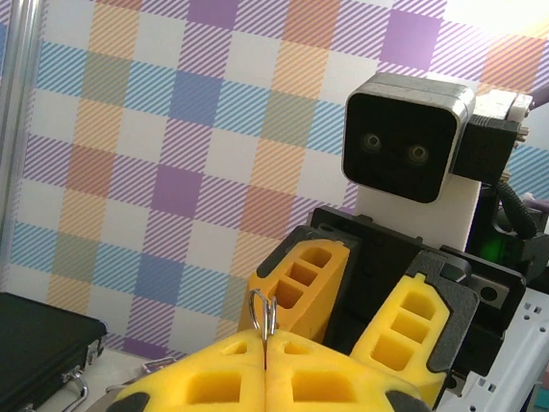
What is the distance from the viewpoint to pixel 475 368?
15.6cm

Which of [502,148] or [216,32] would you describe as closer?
[502,148]

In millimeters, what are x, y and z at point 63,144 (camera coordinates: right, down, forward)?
(-409, -118, 716)

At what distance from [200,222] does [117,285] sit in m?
0.211

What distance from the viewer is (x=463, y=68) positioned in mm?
667

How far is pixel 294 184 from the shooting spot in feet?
2.293

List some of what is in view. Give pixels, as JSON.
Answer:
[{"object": "small wire split ring", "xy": [265, 312]}]

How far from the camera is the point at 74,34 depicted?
693 mm

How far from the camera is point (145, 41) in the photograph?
27.10 inches

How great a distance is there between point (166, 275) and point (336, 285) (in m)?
0.630

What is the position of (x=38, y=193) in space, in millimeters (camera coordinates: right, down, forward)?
(-466, -26, 726)

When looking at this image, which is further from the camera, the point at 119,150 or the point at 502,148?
the point at 119,150

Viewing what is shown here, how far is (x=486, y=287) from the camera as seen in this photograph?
0.512 feet

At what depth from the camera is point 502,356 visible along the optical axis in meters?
0.400

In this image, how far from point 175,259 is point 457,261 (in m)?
0.639

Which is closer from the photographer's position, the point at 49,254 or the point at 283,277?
the point at 283,277

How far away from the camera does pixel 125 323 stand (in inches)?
29.05

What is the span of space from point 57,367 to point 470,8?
0.858 metres
